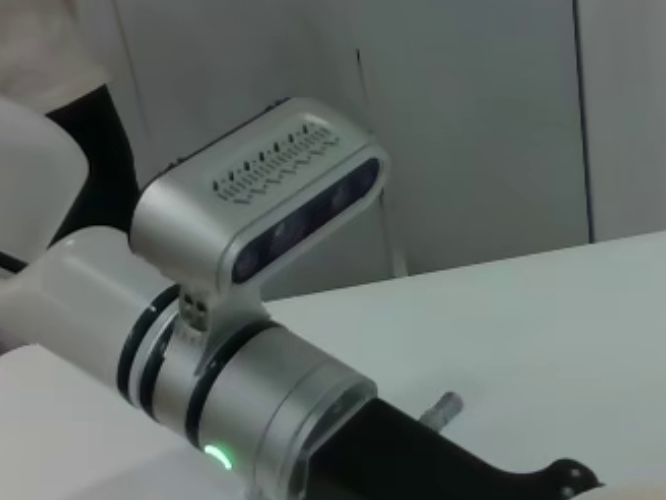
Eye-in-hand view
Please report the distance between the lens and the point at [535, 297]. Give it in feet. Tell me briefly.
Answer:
Maybe 2.5 feet.
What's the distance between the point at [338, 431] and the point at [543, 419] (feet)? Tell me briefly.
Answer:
My estimate is 0.7 feet.
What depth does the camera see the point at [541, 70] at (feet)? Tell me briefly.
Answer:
About 6.4 feet.
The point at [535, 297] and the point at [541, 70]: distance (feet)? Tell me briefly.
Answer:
I get 4.1 feet.
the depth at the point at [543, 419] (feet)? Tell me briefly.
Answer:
Around 2.1 feet.
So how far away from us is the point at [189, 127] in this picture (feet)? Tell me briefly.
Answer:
The depth is 6.6 feet.
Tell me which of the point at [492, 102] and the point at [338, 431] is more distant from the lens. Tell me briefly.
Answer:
The point at [492, 102] is farther.
